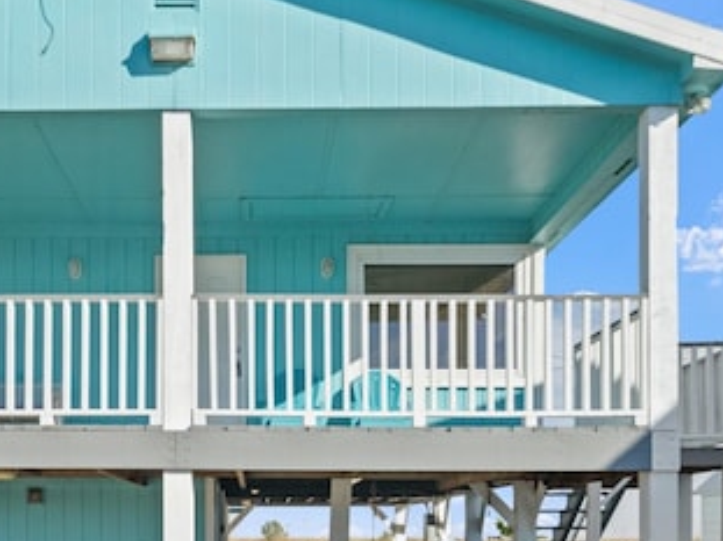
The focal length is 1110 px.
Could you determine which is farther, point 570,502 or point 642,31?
point 570,502

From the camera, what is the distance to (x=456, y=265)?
12.7m

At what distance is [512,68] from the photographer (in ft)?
29.5

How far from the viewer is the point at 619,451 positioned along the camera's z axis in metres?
8.70

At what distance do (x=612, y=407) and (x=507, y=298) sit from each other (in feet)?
5.02

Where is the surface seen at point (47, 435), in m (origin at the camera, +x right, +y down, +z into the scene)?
(-2.40, 1.26, 8.26)

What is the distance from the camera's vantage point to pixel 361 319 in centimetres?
1221

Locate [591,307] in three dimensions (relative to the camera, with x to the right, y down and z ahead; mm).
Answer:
(1851, 313, 9313)

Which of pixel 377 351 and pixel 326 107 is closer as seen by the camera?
pixel 326 107

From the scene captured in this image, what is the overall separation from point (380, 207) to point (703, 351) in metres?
3.56

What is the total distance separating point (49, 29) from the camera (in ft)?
28.3

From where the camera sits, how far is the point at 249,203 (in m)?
11.7

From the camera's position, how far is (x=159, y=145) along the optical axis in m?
9.75

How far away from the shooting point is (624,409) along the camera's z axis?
347 inches

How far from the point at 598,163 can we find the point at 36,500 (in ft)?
22.1

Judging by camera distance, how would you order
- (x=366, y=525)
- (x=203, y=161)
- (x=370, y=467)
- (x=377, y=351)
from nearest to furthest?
(x=370, y=467) < (x=203, y=161) < (x=377, y=351) < (x=366, y=525)

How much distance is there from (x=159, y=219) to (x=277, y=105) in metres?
3.81

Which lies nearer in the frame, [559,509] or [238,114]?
[238,114]

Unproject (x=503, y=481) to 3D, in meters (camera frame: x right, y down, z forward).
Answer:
(1.52, 2.30, 12.16)

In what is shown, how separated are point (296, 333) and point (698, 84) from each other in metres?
5.37

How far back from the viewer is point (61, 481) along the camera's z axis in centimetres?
1169

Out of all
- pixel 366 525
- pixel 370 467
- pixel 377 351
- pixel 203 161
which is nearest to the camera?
pixel 370 467

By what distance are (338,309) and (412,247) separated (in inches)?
43.3
